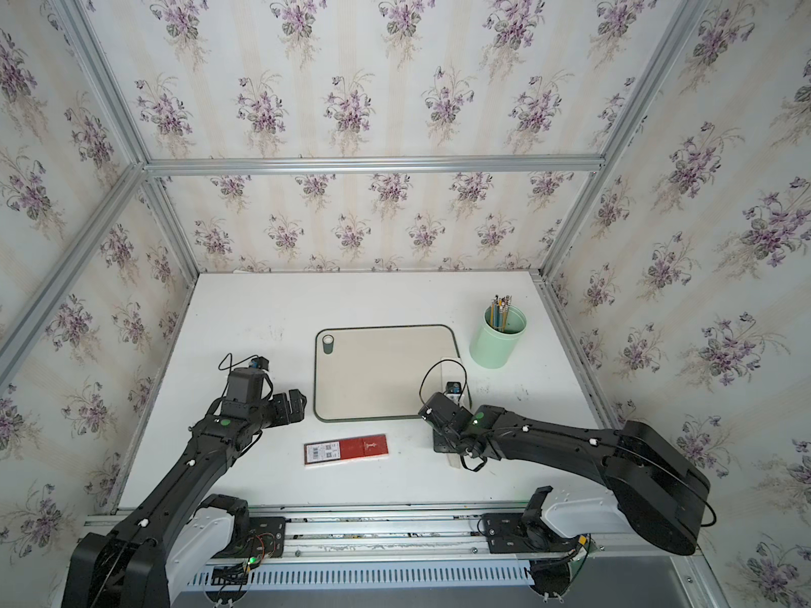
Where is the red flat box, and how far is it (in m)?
(355, 449), 0.848 m
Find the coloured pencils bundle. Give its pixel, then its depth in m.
(500, 305), 0.907 m
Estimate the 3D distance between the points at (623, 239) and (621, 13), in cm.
49.0
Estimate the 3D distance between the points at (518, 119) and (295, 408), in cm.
87.0
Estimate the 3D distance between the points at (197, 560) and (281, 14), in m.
0.990
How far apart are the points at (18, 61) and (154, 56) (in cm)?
24.6
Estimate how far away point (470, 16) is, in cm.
76.3
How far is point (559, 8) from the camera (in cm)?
75.0
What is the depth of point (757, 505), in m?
0.641
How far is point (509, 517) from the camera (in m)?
0.767
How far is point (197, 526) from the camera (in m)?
0.582
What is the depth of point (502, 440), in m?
0.578
